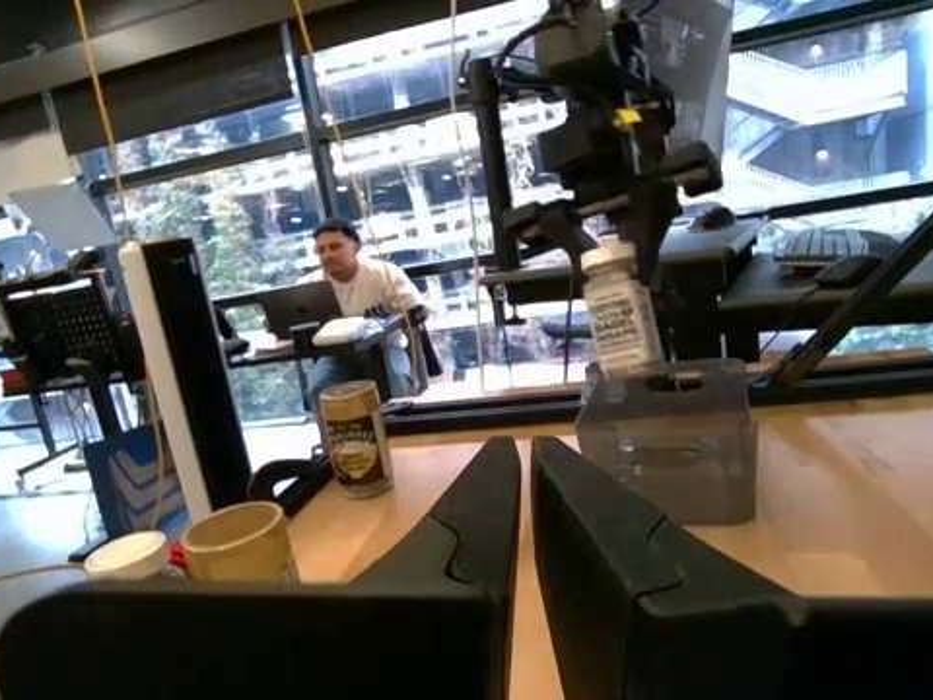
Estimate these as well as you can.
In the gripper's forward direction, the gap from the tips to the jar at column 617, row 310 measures 39.1 centimetres.
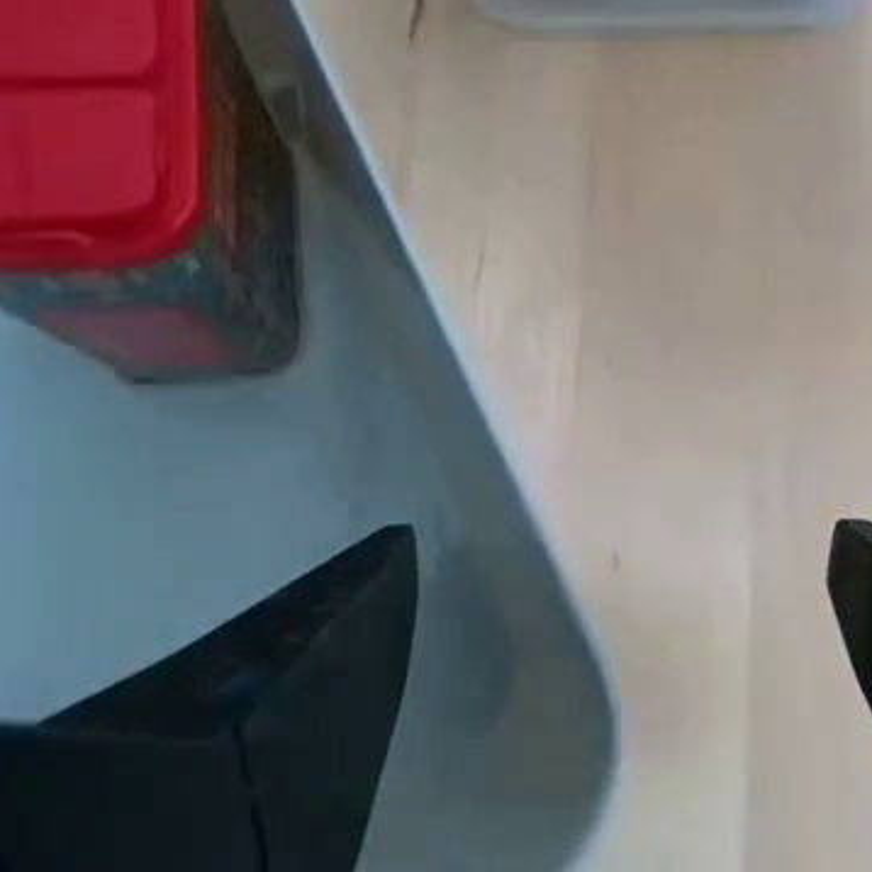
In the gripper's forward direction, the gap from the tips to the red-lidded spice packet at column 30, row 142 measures 3.0 centimetres.
